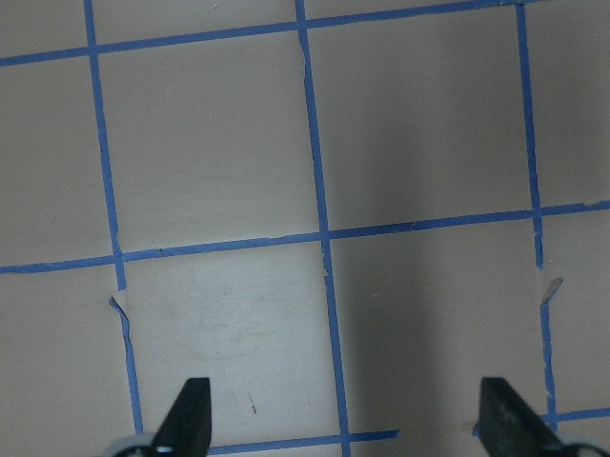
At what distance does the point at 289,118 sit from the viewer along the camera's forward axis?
502 millimetres

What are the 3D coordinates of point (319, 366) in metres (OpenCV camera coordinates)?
(0.014, 0.159, 0.516)

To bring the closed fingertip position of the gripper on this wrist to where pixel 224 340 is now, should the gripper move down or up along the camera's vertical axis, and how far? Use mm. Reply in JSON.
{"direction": "down", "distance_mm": 72}

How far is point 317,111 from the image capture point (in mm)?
502

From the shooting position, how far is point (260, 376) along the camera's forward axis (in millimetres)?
519

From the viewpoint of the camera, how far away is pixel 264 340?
1.694 ft

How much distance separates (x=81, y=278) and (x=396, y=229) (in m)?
0.371

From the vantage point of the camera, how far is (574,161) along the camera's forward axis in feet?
1.635

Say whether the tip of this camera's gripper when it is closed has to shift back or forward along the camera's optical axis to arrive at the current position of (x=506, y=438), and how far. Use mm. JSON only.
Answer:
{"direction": "back", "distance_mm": 36}

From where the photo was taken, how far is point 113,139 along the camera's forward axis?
0.508m

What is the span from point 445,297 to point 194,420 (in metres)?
0.428

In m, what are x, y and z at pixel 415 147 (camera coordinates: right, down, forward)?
(0.122, -0.095, 0.502)

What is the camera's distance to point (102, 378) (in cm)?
52.3

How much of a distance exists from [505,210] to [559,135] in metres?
0.103

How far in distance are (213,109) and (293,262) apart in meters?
0.198

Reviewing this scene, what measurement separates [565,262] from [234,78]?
431mm

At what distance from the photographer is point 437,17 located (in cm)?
49.4

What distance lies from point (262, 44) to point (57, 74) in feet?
0.781

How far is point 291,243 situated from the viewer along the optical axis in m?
0.509

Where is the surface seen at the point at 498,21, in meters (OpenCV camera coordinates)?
(0.213, -0.234, 0.493)

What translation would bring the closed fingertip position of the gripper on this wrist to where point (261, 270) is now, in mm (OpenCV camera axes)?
(-66, -10, 351)

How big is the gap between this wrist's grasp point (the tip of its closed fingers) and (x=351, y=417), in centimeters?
39.5
